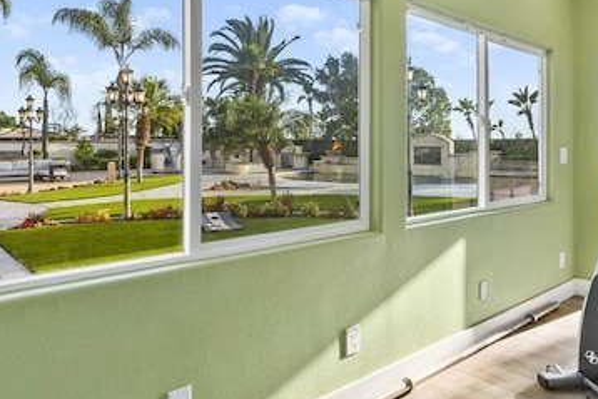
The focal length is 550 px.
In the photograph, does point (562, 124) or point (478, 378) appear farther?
point (562, 124)

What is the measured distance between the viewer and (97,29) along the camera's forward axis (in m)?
1.92

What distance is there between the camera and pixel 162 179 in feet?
7.01

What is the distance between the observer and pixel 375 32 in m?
2.66

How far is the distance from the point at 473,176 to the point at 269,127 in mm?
1655

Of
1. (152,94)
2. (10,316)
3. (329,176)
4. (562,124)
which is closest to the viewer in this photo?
(10,316)

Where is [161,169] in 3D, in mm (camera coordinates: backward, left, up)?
(-2133, 501, 119)

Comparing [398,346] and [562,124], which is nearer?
[398,346]

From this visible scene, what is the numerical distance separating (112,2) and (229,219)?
0.92 metres

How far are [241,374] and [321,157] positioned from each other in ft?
3.27

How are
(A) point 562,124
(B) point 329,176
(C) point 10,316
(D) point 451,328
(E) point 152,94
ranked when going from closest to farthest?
(C) point 10,316 < (E) point 152,94 < (B) point 329,176 < (D) point 451,328 < (A) point 562,124

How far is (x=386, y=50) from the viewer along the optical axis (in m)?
2.68

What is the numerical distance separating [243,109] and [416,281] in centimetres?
133

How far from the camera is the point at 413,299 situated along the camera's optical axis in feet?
9.57

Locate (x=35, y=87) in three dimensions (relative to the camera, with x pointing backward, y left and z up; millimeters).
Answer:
(-1856, 826, 364)

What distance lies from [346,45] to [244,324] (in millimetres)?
1369

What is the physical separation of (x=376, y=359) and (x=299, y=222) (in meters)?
0.80

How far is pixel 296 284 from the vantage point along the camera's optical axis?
2.38 m

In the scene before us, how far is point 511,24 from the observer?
3458 millimetres

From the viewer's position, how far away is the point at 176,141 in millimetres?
2141

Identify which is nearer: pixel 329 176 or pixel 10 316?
pixel 10 316

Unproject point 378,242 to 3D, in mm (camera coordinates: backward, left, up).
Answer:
(-2701, -395, -209)

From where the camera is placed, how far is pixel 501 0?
3359 millimetres
